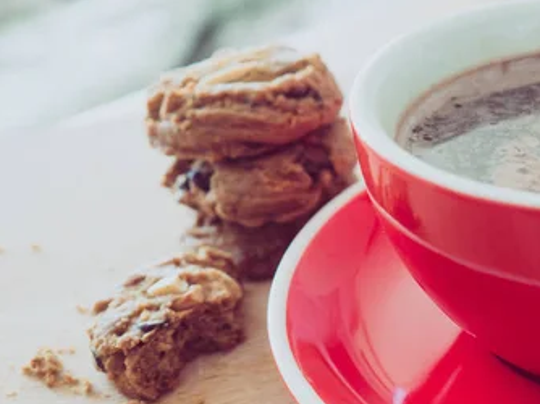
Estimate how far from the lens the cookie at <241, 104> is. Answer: 382 mm
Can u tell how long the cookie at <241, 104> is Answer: 50 mm
